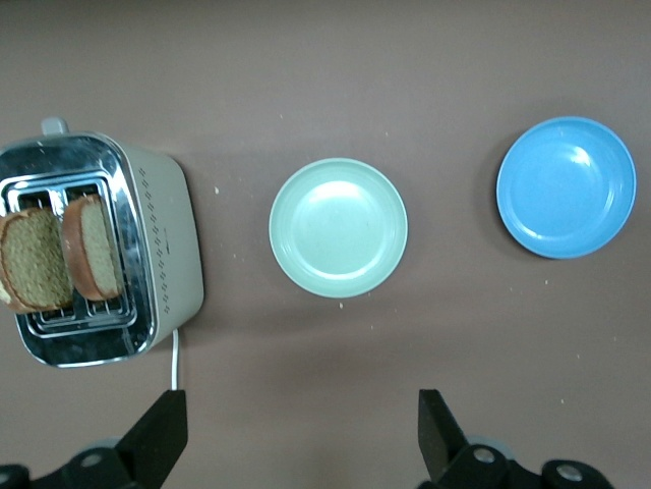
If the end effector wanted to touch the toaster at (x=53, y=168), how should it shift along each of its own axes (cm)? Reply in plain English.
The fingertips will meet the toaster at (x=53, y=168) after a gripper-frame move of 27.5 centimeters left, 12.3 centimeters up and 25.0 centimeters forward.
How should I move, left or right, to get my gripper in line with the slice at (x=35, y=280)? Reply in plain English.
In the photo, the slice at (x=35, y=280) is found to the left of the gripper.
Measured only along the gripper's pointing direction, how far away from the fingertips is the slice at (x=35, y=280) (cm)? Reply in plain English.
The along-axis distance from the fingertips to the slice at (x=35, y=280) works out to 23.5 centimeters.
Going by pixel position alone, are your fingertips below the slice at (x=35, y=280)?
Yep.
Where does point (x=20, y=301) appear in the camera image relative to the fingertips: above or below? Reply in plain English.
Point (x=20, y=301) appears above the fingertips in the camera image.
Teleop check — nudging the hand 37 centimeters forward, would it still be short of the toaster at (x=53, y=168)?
Nope.
